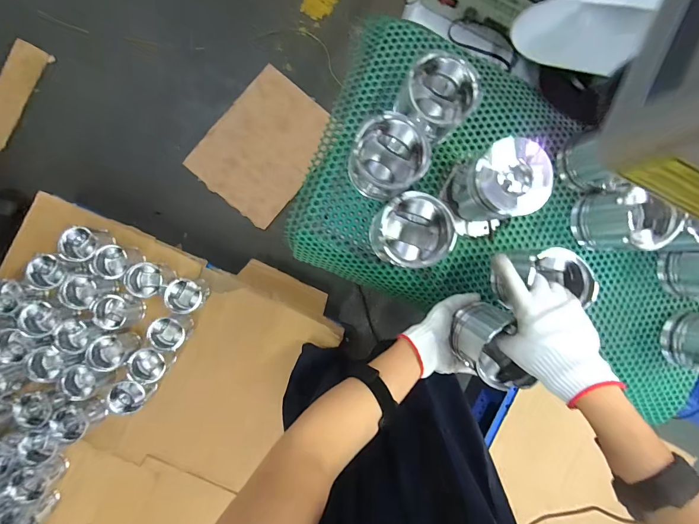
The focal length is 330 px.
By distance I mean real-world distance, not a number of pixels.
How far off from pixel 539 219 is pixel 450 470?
39.1 centimetres

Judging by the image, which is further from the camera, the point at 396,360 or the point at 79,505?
the point at 79,505

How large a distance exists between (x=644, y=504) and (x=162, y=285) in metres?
0.979

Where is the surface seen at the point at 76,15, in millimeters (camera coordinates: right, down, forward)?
(-990, -891, 1200)

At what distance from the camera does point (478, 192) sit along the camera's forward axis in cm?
41.3

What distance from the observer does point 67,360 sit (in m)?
0.881

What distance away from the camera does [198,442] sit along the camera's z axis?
0.974 m

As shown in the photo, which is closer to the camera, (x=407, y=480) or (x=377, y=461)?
(x=407, y=480)

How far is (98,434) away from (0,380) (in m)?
0.280

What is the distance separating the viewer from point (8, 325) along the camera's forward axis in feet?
2.894

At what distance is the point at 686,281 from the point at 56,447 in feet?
4.634

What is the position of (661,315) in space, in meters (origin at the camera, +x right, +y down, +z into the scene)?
(0.512, 0.087, 0.543)

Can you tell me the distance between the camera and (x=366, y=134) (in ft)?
1.450

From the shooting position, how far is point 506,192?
0.419m

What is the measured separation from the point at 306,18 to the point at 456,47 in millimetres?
1011

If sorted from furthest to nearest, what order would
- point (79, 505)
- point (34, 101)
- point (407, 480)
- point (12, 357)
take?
point (34, 101)
point (79, 505)
point (12, 357)
point (407, 480)

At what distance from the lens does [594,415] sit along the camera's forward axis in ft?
1.087

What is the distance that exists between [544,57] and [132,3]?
5.266ft

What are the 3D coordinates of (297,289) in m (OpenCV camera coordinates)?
(-0.178, 0.094, 1.127)

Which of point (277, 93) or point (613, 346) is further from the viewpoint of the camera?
point (277, 93)

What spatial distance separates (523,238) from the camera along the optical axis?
1.675 ft

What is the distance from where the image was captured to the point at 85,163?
4.129 ft

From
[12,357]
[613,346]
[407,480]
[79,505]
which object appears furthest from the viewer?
[79,505]
